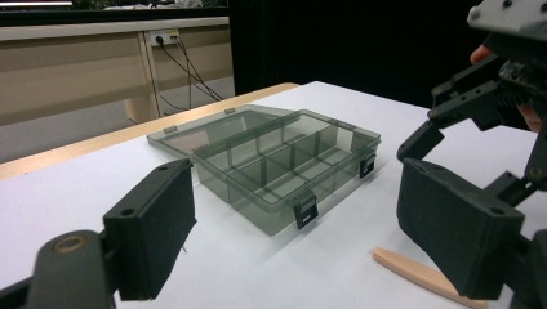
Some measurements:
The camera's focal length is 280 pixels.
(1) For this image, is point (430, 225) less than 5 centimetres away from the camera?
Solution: No.
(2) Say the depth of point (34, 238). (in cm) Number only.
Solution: 25.3
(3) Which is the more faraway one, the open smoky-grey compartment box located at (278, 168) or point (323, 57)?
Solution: point (323, 57)
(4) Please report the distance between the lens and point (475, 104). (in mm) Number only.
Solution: 209
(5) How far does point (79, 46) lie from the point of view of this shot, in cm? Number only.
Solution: 95.7
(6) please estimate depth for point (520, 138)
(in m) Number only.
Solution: 0.453
